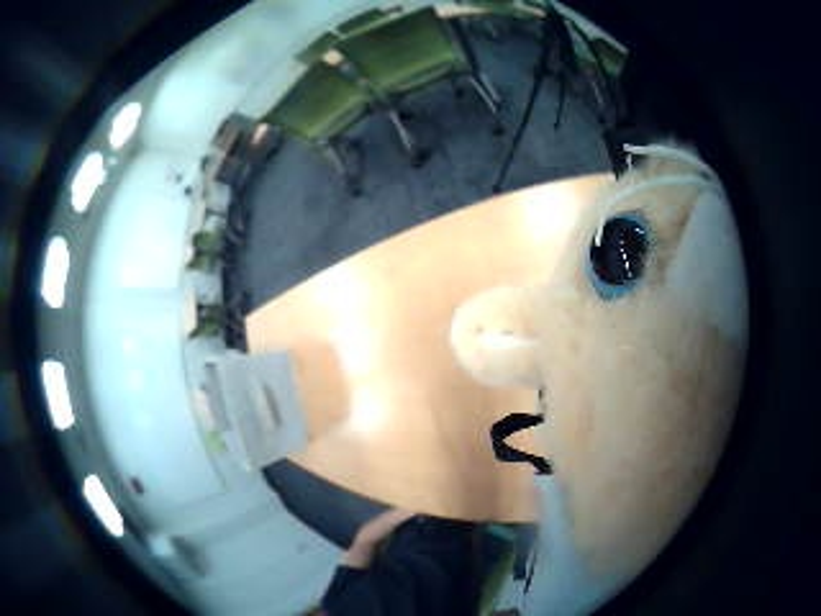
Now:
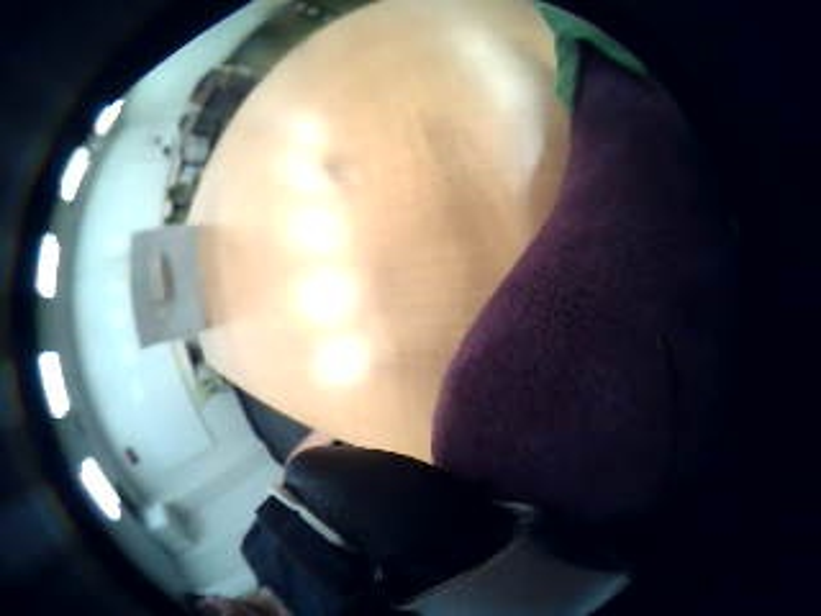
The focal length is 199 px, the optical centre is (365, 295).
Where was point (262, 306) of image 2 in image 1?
[419, 454]
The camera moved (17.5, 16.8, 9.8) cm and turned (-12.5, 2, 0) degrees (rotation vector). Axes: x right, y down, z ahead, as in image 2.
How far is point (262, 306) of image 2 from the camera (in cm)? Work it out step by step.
Same point in image 1: (419, 454)
Lens distortion: too large to triangulate
Depth ≈ 18.7 cm
